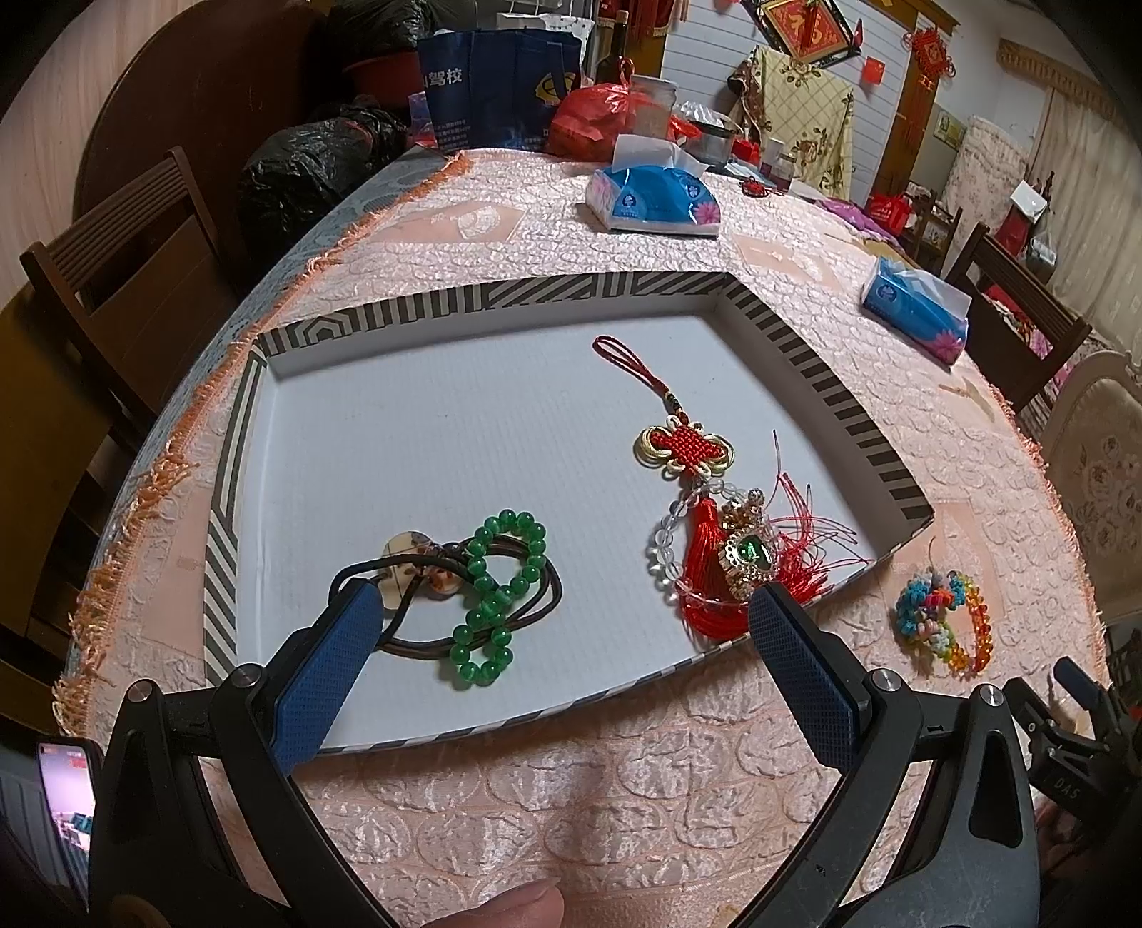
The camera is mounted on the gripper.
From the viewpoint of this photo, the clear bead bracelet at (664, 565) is 183 millimetres away.
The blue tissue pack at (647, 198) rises 60 millimetres from the table.
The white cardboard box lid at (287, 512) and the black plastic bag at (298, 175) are 654 millimetres apart.
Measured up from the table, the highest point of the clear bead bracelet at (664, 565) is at 16 millimetres.
